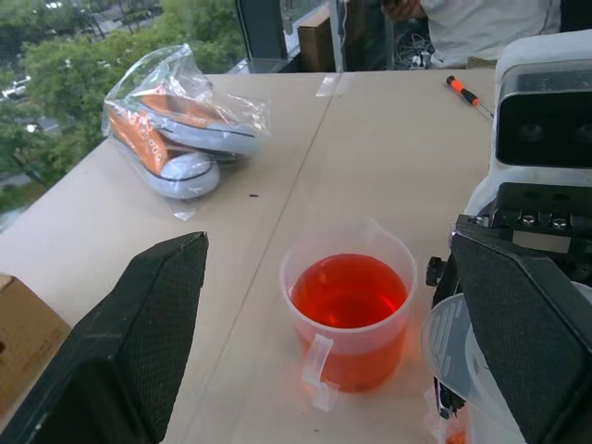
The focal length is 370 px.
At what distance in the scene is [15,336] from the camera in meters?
0.275

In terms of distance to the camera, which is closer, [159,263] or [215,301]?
[159,263]

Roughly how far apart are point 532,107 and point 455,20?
1.056 metres

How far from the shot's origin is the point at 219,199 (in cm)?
43.9

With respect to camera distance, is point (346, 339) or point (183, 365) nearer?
point (183, 365)

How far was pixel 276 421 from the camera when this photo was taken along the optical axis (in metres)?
0.253

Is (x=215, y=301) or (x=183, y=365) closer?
(x=183, y=365)

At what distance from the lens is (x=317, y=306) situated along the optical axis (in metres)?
0.264

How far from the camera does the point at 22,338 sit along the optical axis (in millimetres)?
281

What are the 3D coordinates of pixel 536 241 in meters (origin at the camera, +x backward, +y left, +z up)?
(-0.143, -0.095, -0.008)

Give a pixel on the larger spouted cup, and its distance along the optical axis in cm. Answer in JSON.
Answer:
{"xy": [350, 314], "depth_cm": 26.0}

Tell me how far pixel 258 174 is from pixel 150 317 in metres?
0.408

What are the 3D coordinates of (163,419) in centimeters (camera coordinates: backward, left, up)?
(-7.0, 2.6, -3.8)

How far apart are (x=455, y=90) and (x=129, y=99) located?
464mm

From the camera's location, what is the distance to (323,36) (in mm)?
1246

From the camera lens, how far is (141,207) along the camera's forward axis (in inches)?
17.42

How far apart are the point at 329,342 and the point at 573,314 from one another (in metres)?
0.169

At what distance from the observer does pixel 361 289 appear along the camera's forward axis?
0.885 ft
